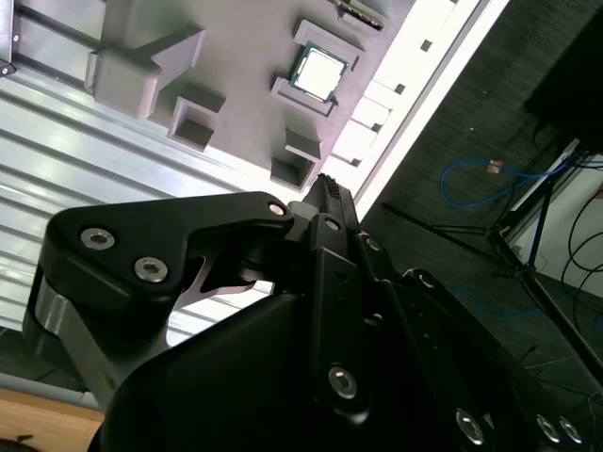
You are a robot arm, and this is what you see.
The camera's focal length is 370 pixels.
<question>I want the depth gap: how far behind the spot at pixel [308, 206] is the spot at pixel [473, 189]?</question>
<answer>~120.4 centimeters</answer>
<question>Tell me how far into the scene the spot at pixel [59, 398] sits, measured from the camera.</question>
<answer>~86.7 centimeters</answer>
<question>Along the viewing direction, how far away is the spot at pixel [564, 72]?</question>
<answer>~110.0 centimeters</answer>
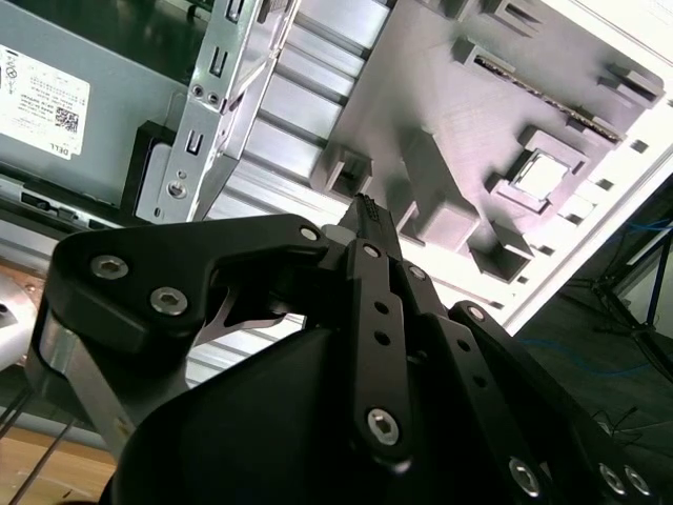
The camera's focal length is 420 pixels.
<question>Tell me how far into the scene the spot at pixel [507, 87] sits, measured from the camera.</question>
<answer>~32.7 centimeters</answer>
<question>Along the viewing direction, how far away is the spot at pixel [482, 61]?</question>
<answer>~29.5 centimeters</answer>
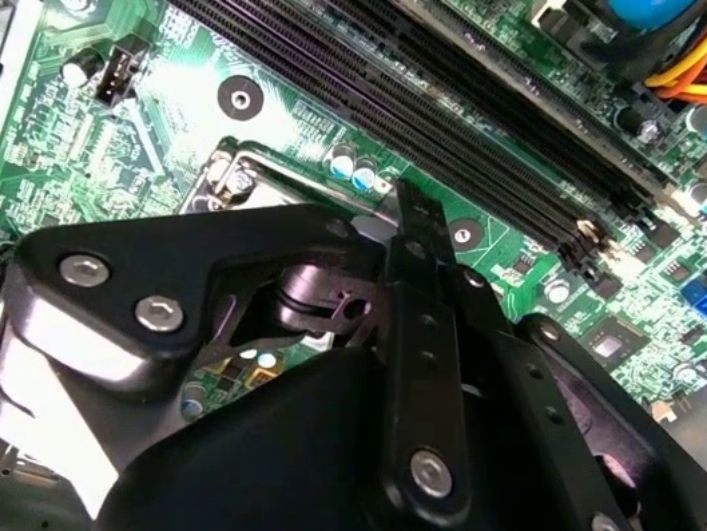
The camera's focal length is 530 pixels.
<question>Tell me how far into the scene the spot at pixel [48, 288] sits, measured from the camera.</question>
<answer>~6.8 centimeters</answer>
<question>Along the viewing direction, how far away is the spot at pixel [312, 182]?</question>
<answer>~15.1 centimeters</answer>
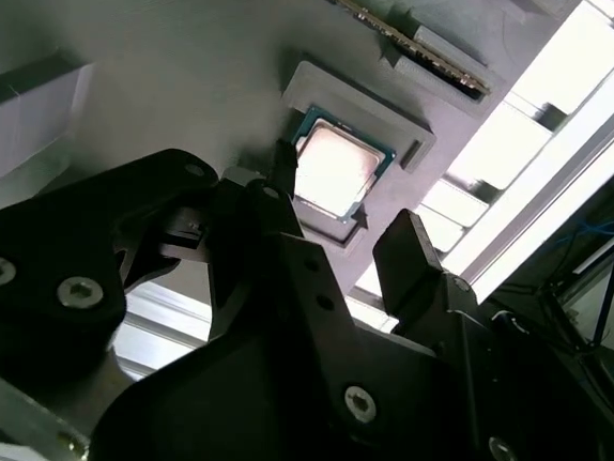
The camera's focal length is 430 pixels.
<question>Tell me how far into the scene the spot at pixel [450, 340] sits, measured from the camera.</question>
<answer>~9.6 centimeters</answer>
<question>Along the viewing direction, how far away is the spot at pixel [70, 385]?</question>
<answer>~6.3 centimeters</answer>
